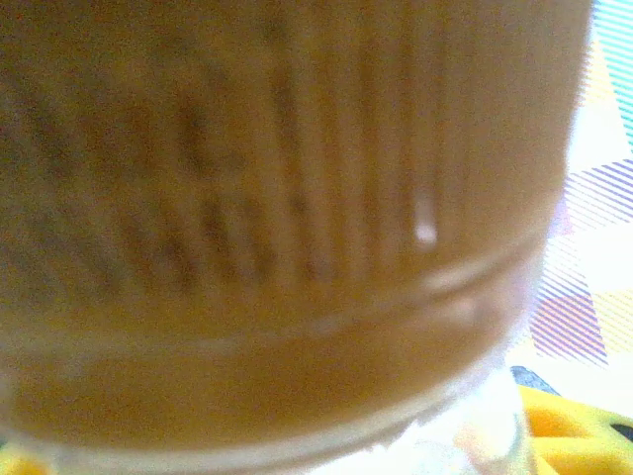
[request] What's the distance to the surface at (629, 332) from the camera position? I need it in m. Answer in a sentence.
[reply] I'd estimate 0.528 metres.
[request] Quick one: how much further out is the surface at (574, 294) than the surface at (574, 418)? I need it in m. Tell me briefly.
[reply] Approximately 0.498 metres.
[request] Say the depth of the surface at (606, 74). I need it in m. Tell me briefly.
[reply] 0.540 metres from the camera.
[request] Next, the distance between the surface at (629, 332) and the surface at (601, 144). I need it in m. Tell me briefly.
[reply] Somewhere around 0.263 metres.
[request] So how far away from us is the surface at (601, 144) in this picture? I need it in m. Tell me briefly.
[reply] Maybe 0.545 metres.
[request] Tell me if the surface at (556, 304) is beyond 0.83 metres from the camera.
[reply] Nope.
